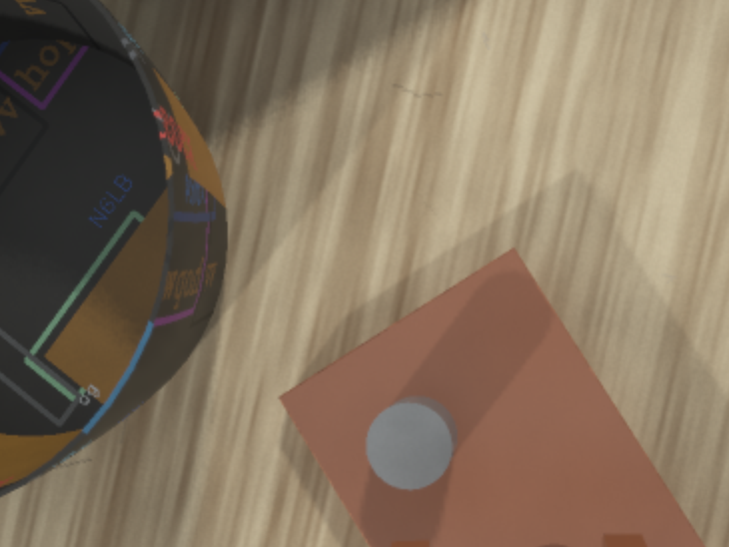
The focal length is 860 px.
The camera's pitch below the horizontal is 79 deg.
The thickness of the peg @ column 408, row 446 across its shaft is 2cm.
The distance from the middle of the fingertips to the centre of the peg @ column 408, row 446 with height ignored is 3cm.
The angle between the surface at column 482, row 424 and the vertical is 90 deg.
